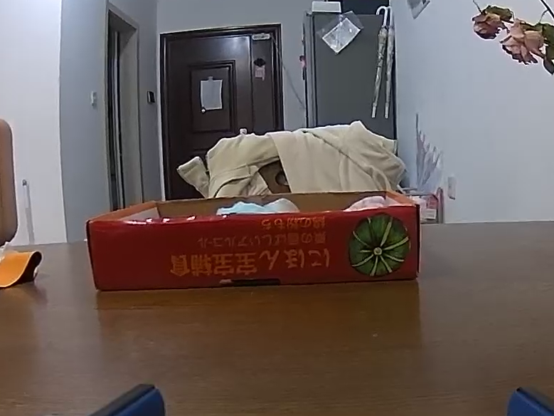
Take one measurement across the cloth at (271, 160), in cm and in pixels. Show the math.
Actual size ≈ 58.2 cm
Edges: (183, 165), (396, 155)
Size in the image = √((396 - 183)² + (165 - 155)²) = 213 px
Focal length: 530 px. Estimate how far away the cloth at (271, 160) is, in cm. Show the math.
Distance from the camera = focal length · actual size / size in the image = 530 · 58.2 / 213 = 144.8 cm
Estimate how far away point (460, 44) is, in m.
1.833
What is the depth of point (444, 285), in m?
0.485
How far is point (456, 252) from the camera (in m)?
0.633
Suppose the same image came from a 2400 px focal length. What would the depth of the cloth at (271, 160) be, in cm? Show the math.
Distance from the camera = focal length · actual size / size in the image = 2400 · 58.2 / 213 = 655.8 cm
